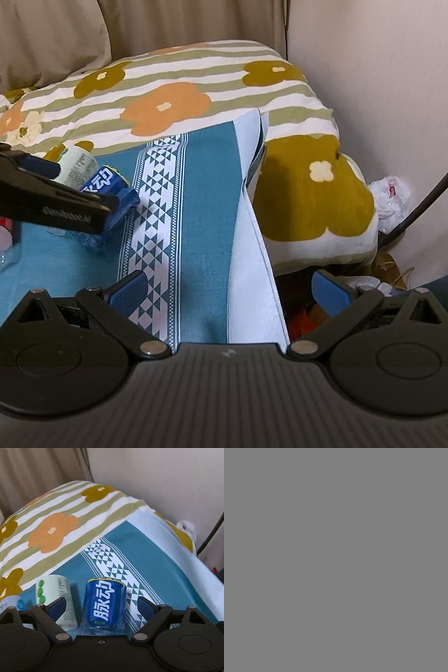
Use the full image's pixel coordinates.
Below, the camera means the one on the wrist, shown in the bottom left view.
1. Estimate the distance that separates the spot at pixel x=48, y=483 and the teal cloth @ x=154, y=570.
A) 1.64 meters
B) 1.14 meters
B
2. From the camera, how far is the flower-striped quilt @ x=48, y=520?
A) 0.07 meters
B) 0.15 meters
C) 0.31 meters
D) 0.65 meters
D
3. So how far away from us is the teal cloth @ x=154, y=570 in this picture?
A) 0.24 meters
B) 0.60 meters
C) 0.38 meters
A
4. How long would a straight line from the flower-striped quilt @ x=48, y=520 to the wall @ x=175, y=481 be?
A) 0.45 meters
B) 0.69 meters
B
5. Give me the depth of the wall @ x=175, y=481.
A) 0.25 meters
B) 1.02 meters
C) 2.07 meters
D) 0.51 meters
D
